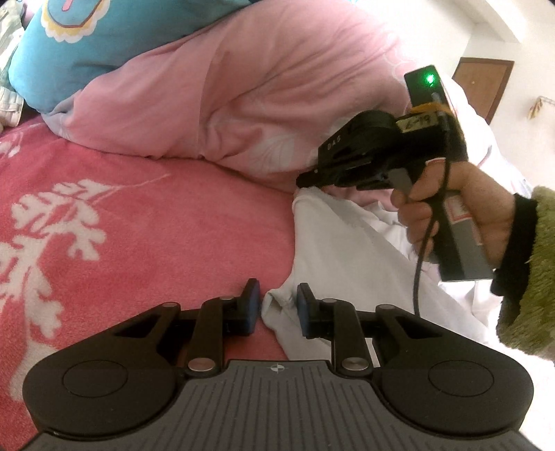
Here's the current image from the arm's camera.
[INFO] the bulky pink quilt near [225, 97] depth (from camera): 220 mm
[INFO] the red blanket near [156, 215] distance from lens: 170 mm
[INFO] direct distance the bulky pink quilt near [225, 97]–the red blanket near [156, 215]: 131 mm
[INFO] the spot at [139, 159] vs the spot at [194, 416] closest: the spot at [194, 416]
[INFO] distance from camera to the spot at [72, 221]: 123 mm
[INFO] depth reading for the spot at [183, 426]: 40 mm
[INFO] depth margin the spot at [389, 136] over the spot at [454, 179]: 24 mm
